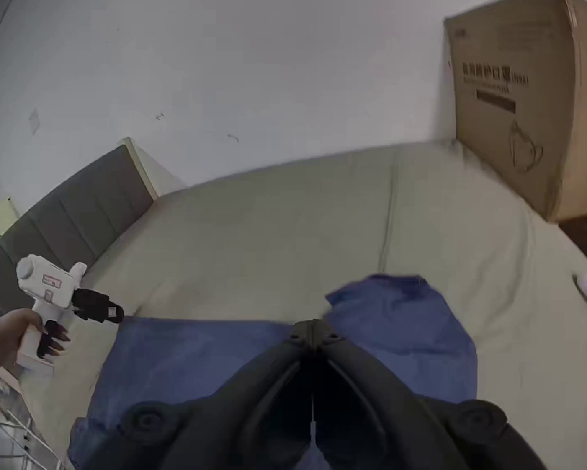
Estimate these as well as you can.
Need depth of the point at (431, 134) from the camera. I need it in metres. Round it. Approximately 0.79 m.
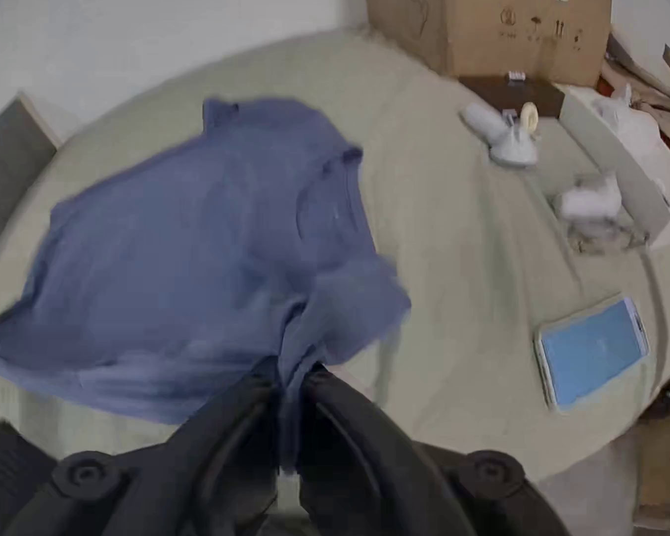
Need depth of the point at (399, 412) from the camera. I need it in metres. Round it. Approximately 0.20 m.
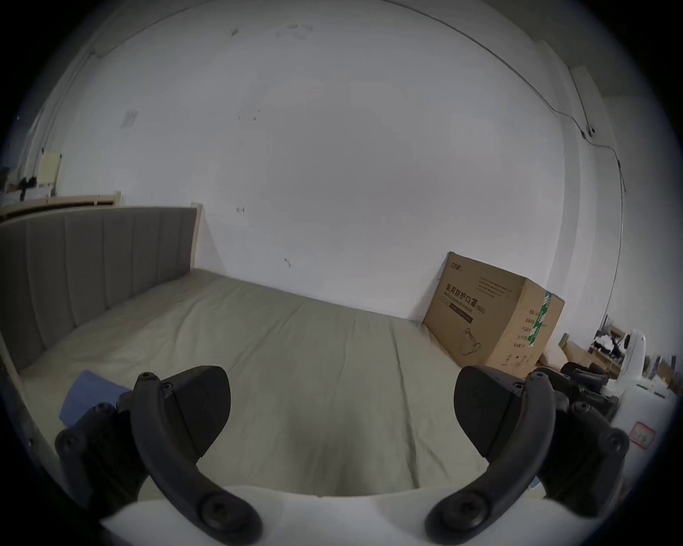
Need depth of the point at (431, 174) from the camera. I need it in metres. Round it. Approximately 1.02 m.
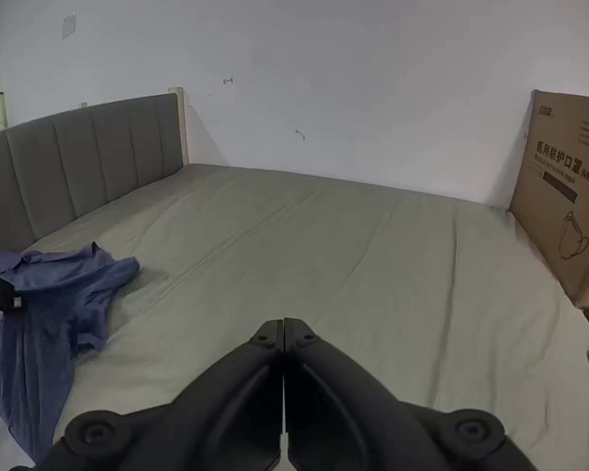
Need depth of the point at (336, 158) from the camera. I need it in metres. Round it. Approximately 1.05 m.
